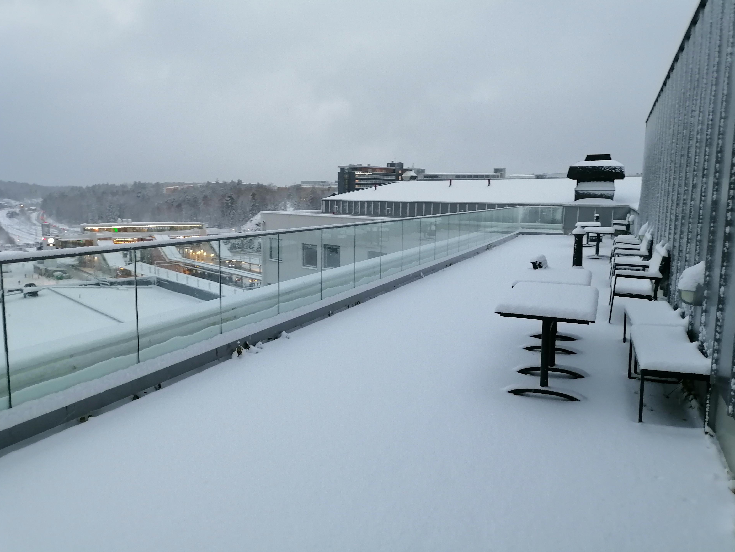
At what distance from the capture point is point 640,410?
12.0 feet

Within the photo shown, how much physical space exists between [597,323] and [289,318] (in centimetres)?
380

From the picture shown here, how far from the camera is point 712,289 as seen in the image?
3964 mm

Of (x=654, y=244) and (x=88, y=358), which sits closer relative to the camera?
(x=88, y=358)

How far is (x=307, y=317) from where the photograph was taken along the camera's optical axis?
6.31 metres

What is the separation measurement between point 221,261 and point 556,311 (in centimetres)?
298

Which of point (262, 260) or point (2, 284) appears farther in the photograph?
point (262, 260)

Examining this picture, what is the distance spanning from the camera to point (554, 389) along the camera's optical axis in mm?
4185

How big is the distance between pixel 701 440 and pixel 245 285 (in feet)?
13.2

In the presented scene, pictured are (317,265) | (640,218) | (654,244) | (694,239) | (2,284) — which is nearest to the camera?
(2,284)

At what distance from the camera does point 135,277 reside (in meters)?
3.97

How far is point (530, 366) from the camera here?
15.5 ft

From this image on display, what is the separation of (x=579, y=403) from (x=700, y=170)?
2.95m

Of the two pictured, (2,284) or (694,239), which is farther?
(694,239)

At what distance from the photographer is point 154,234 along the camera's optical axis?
10.6 metres

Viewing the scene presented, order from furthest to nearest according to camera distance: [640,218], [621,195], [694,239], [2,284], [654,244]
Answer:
[621,195], [640,218], [654,244], [694,239], [2,284]

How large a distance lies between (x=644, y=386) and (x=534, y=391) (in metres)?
1.07

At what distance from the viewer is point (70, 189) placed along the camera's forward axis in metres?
49.1

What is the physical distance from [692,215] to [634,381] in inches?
83.5

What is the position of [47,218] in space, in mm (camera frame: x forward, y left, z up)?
(25888, 16135, 2878)

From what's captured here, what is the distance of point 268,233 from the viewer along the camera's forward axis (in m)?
5.50

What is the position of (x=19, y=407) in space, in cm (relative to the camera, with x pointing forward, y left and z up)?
(325, 220, -83)

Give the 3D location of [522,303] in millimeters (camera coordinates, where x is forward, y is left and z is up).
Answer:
(4127, -1228, -217)
